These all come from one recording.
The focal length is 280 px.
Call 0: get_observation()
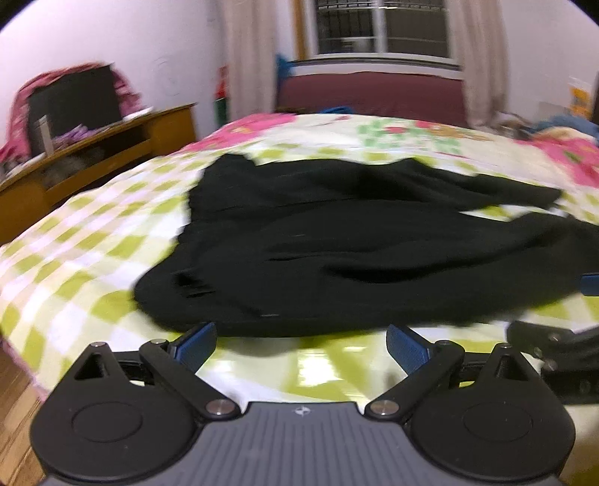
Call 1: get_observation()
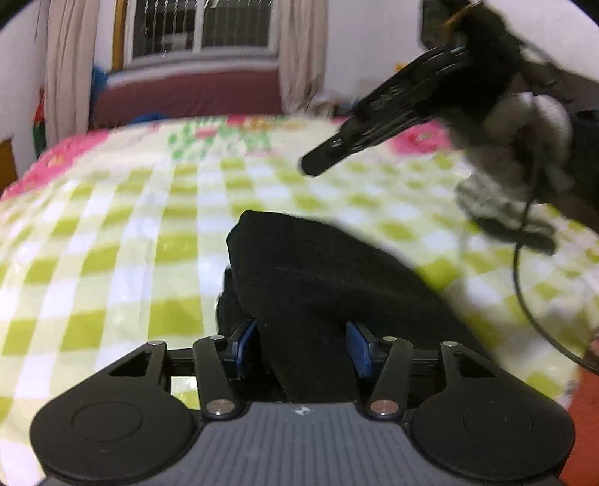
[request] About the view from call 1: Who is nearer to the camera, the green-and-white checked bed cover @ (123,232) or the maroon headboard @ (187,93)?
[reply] Of the maroon headboard @ (187,93) and the green-and-white checked bed cover @ (123,232), the one nearer the lens is the green-and-white checked bed cover.
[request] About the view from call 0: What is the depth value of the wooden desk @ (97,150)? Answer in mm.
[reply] The range from the camera to the wooden desk @ (97,150) is 1043mm.
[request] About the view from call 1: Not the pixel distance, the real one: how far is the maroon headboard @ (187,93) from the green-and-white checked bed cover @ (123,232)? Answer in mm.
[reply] The green-and-white checked bed cover @ (123,232) lies at a distance from the maroon headboard @ (187,93) of about 1964mm.
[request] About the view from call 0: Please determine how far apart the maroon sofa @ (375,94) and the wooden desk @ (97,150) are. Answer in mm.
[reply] From the maroon sofa @ (375,94) to the wooden desk @ (97,150) it is 1952mm.
